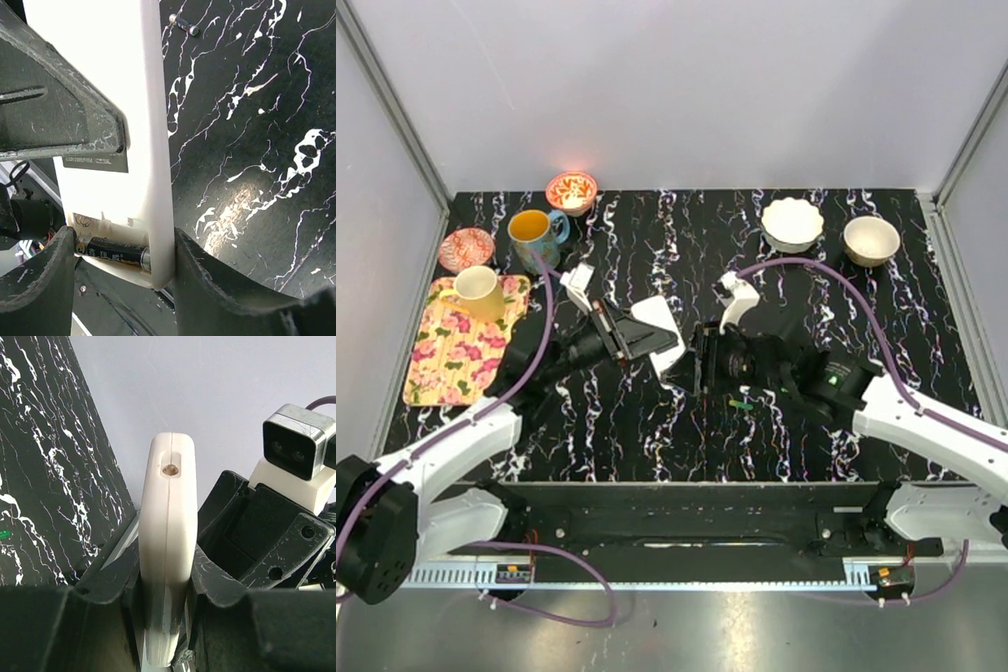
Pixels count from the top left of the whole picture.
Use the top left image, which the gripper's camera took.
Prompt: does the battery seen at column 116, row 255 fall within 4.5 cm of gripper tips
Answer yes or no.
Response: Yes.

